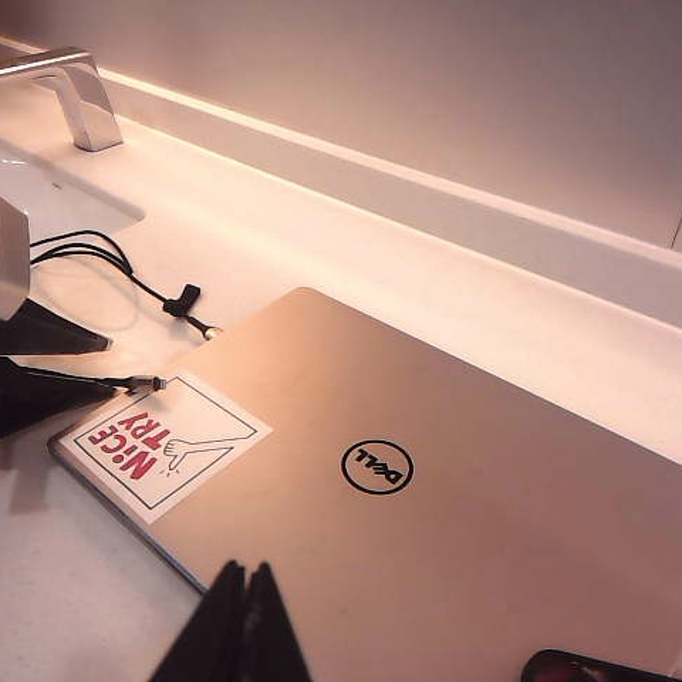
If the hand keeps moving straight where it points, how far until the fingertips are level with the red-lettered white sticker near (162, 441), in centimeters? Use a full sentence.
Looking down the gripper's axis, the fingertips are behind the red-lettered white sticker near (162, 441) by 22.9 cm.
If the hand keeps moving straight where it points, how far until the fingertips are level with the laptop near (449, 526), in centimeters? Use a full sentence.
Looking down the gripper's axis, the fingertips are behind the laptop near (449, 526) by 17.2 cm.
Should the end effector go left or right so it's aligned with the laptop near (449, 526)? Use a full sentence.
From the hand's current position, the laptop near (449, 526) is to the right.
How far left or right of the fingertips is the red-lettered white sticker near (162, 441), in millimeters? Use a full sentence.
The side offset from the fingertips to the red-lettered white sticker near (162, 441) works out to 83 mm to the left.
